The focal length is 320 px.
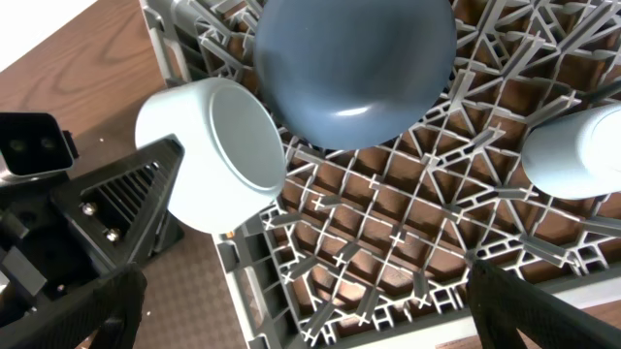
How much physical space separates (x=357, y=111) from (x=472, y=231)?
177 millimetres

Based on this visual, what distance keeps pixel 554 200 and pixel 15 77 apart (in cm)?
84.3

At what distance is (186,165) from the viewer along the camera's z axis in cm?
19.7

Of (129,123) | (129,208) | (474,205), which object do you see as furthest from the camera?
(129,123)

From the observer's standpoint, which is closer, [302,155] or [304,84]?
[304,84]

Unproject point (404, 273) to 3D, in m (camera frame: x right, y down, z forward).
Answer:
(0.105, 0.110, 0.342)

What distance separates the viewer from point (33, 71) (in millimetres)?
557

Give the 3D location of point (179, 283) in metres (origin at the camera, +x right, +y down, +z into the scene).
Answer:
(-0.178, 0.153, 0.433)

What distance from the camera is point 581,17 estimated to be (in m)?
0.289

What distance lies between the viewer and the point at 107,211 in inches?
7.57

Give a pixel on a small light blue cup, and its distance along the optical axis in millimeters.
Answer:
(572, 150), 222 millimeters

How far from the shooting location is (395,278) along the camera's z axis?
0.346m

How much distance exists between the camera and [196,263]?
42.6 centimetres

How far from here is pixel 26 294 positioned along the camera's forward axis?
168mm

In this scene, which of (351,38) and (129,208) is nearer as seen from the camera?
(129,208)

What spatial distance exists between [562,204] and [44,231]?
0.408 m

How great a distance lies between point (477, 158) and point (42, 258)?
359mm

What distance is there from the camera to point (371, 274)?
1.169ft
